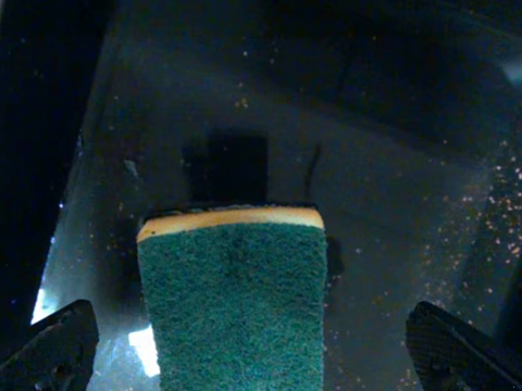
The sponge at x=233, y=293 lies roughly 0.9 cm from the fingertips.
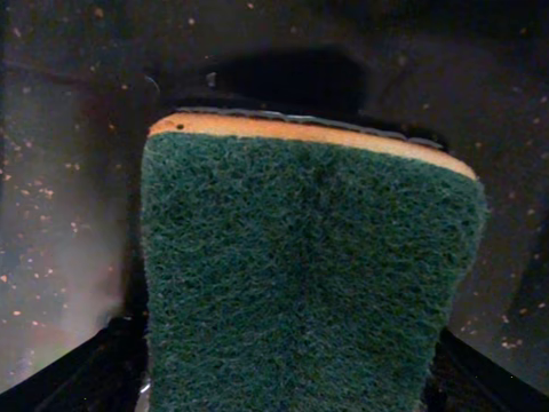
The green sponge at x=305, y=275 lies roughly 2.9 cm from the fingertips.
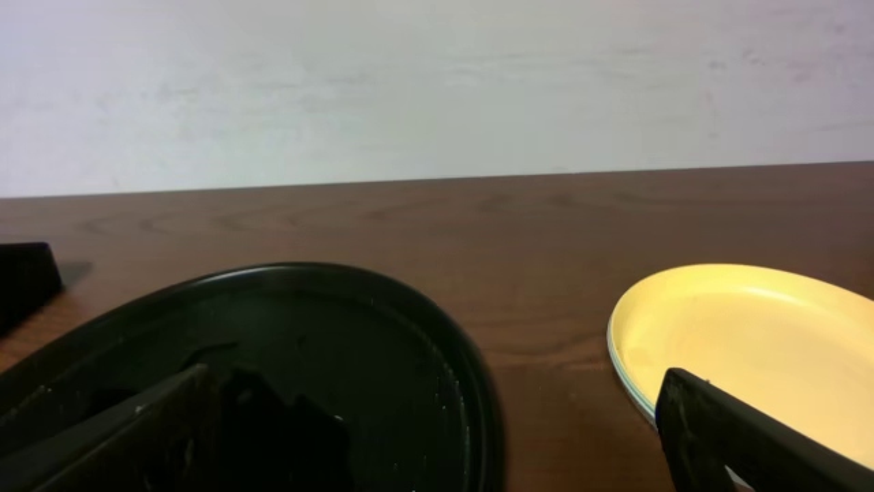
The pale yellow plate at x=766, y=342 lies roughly 31.7 cm from the fingertips.
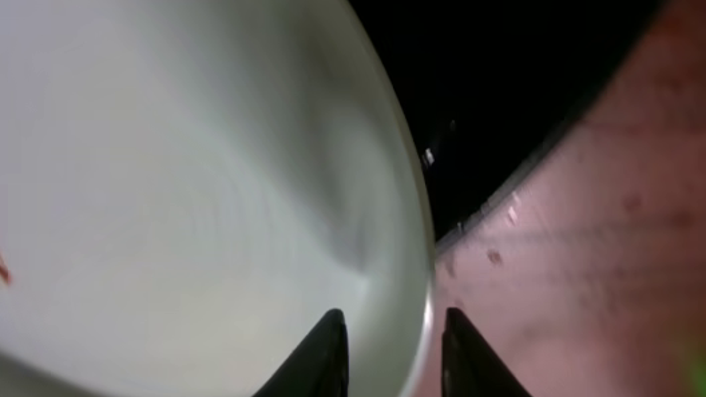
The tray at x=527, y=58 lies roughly 6.9 cm from the fingertips.
